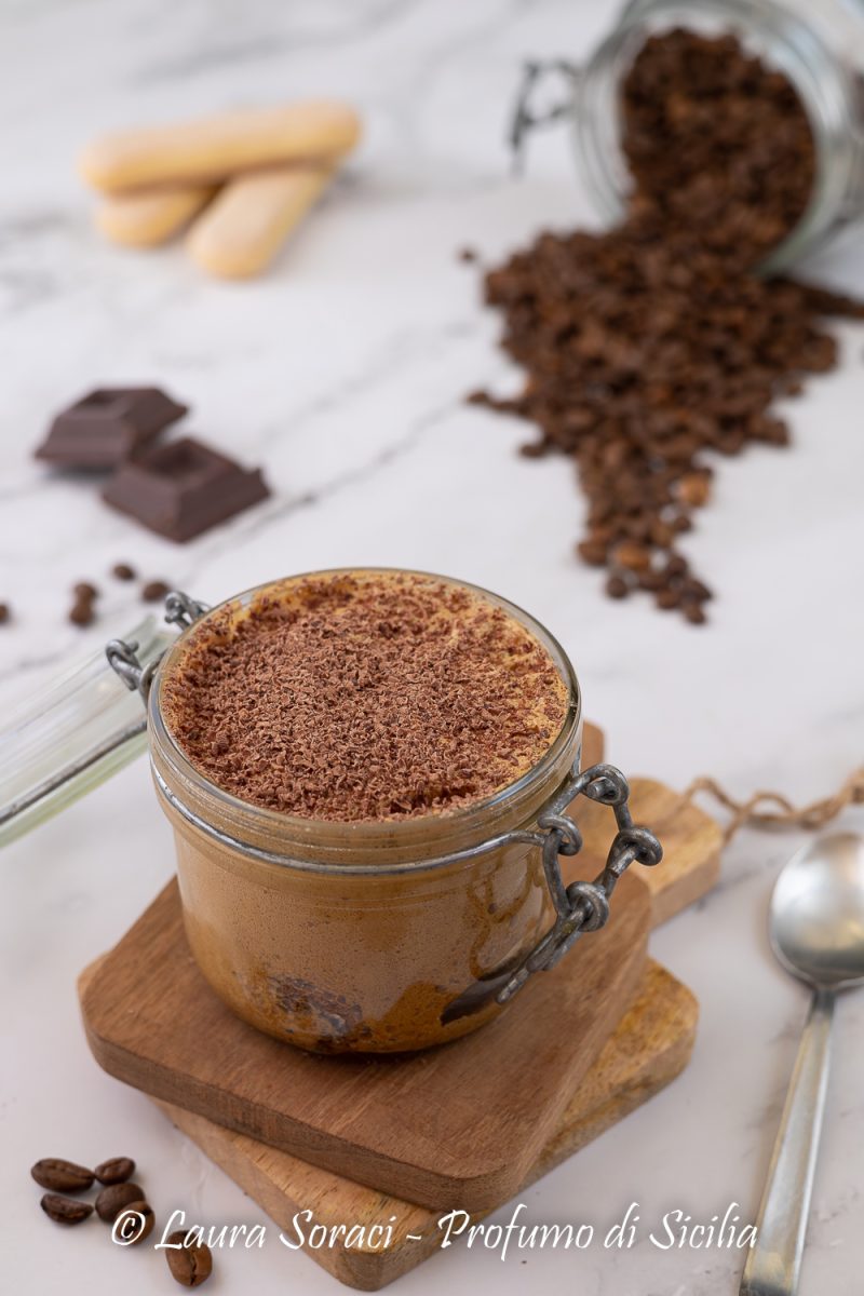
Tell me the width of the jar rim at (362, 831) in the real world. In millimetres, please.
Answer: Roughly 72 millimetres.
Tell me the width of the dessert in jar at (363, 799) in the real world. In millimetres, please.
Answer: Roughly 86 millimetres.
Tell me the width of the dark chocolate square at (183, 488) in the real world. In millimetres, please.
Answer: Roughly 29 millimetres.
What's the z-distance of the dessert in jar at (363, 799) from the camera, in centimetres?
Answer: Roughly 38.2 centimetres.
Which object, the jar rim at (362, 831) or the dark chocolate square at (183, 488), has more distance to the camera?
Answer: The dark chocolate square.
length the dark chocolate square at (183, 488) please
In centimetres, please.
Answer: Roughly 4.6 centimetres.
